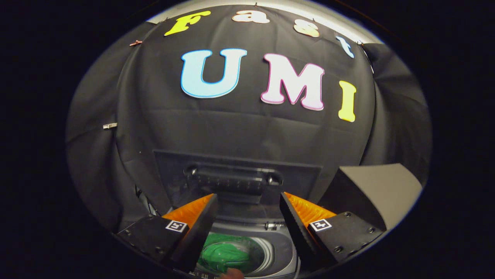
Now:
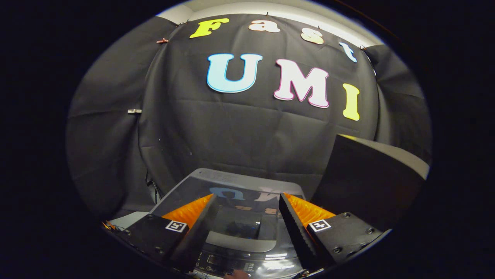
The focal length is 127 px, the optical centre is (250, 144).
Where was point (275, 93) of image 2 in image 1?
[262, 95]
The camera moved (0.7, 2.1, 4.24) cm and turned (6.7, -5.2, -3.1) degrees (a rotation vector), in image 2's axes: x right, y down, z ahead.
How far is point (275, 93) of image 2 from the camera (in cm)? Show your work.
In image 1: (262, 95)
Lens distortion: too large to triangulate
Depth by eye ~ 21.4 cm
